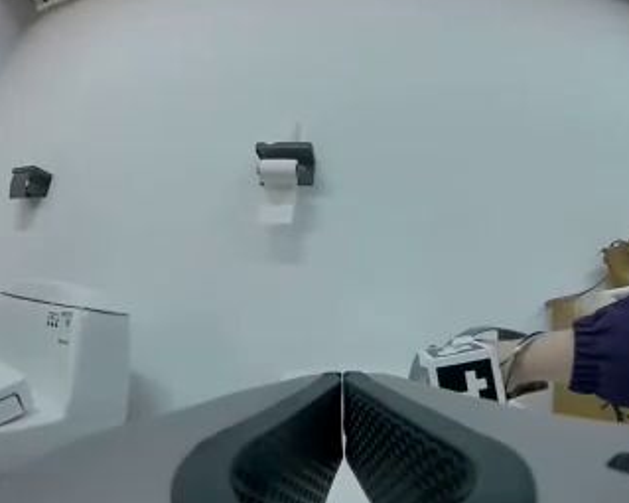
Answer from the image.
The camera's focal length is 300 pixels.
The z-distance from the camera to the toilet-roll holder located at <282, 166> is 79.8 centimetres.
The z-distance from the camera to the surface at <249, 369> is 81.5 centimetres.
The Euclidean distance from the toilet-roll holder located at <282, 166> to the surface at <355, 87> measures 43.5 centimetres.
The photo places the surface at <225, 6> at a depth of 111.5 centimetres.
The difference in camera distance, the surface at <551, 24> minus the surface at <551, 231>, is 14.7 centimetres.
The depth at the surface at <385, 85> is 93.3 centimetres.
A string stretched from the surface at <249, 369> to the surface at <393, 231> would measure 57.1 centimetres.
